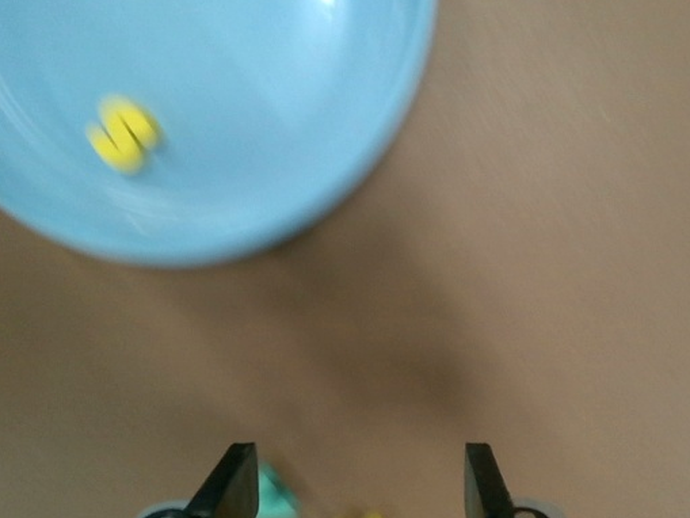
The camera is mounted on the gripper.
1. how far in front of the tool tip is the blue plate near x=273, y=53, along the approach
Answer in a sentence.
Depth-wise, along the approach, the blue plate lies in front of the fingers by 0.045 meters.
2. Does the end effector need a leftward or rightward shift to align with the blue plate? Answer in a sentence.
To center on the blue plate, the arm must translate left.
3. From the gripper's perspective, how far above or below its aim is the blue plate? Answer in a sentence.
Seen from the wrist camera, the blue plate sits off the gripper axis vertically, at 0.140 meters up.
